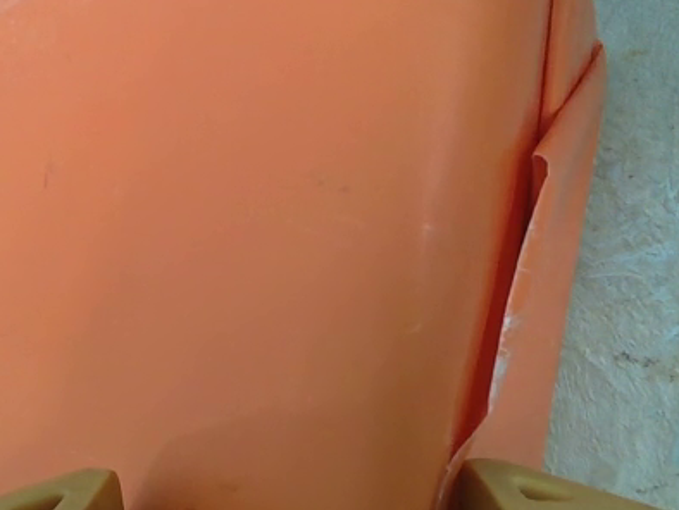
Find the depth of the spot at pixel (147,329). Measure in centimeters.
9.6 cm
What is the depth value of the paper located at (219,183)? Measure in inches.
3.7 in
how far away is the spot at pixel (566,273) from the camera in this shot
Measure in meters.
0.123 m
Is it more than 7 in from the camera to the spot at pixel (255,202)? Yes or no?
no
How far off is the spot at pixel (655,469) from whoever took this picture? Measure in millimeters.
131 mm
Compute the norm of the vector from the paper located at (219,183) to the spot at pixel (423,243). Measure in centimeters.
3.1 cm
